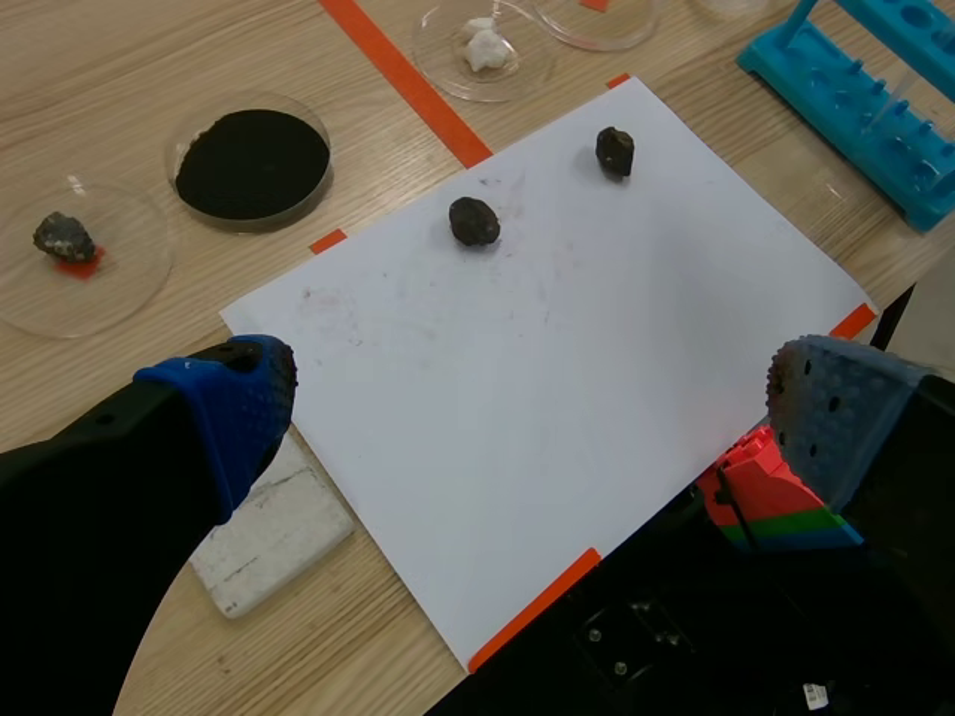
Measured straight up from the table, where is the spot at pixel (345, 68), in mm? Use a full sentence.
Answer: The spot at pixel (345, 68) is 0 millimetres above the table.
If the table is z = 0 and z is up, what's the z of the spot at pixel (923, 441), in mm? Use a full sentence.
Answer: Relative to the table, the height of the spot at pixel (923, 441) is 206 millimetres.
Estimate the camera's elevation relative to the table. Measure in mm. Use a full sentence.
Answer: The camera is 274 millimetres above the table.
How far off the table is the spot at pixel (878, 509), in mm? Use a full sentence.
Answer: The spot at pixel (878, 509) is 194 millimetres above the table.
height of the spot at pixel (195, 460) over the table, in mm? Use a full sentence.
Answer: Measured up from the table, the spot at pixel (195, 460) is at 186 millimetres.
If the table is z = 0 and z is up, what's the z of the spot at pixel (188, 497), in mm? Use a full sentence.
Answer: Relative to the table, the height of the spot at pixel (188, 497) is 186 millimetres.
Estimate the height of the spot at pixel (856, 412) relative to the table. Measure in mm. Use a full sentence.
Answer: The spot at pixel (856, 412) is 197 millimetres above the table.
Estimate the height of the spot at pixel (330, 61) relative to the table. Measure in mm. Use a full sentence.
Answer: Relative to the table, the height of the spot at pixel (330, 61) is 0 millimetres.
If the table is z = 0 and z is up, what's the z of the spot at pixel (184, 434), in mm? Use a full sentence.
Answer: Relative to the table, the height of the spot at pixel (184, 434) is 191 millimetres.
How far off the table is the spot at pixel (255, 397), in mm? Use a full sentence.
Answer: The spot at pixel (255, 397) is 178 millimetres above the table.
